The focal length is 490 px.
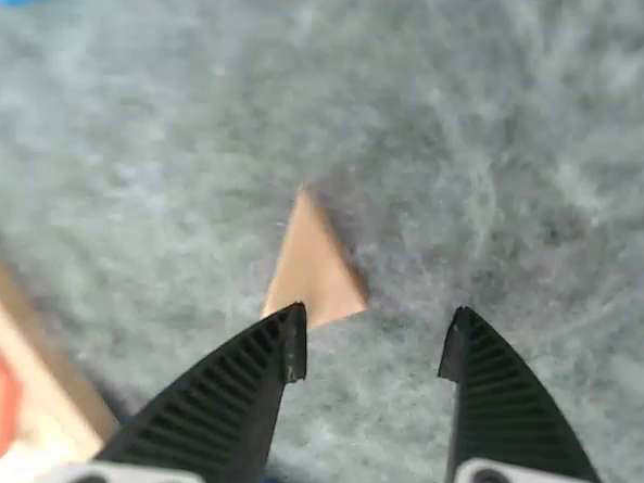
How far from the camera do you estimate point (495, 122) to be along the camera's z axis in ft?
0.36

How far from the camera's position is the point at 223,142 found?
12.1cm

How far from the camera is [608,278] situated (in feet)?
0.38

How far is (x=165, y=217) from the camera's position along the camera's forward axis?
0.13 meters

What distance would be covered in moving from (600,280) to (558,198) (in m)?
0.02

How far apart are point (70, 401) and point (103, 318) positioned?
25 mm

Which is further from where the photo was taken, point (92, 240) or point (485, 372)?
point (92, 240)

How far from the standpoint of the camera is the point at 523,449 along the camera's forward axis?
0.264 feet

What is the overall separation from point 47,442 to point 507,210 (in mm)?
155

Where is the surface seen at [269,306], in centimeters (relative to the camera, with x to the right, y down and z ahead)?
(-1.4, 1.7, 13.2)

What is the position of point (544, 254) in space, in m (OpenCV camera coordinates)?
(0.053, 0.003, 0.117)

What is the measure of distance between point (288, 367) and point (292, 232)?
3.2cm

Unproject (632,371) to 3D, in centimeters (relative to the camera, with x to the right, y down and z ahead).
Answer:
(7.7, 3.2, 12.3)

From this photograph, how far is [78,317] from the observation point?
0.14m

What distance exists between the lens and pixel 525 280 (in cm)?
12.0

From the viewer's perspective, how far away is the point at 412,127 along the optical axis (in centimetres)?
11.2

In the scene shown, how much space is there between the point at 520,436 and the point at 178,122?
9.9cm

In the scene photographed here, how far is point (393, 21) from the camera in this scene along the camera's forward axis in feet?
0.35

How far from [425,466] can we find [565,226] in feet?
0.26

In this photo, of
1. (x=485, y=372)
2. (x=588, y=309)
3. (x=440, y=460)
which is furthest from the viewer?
(x=440, y=460)

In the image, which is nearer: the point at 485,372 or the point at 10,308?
the point at 485,372

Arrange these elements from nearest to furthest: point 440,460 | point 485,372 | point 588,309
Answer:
point 485,372 → point 588,309 → point 440,460

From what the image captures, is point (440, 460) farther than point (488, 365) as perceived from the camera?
Yes
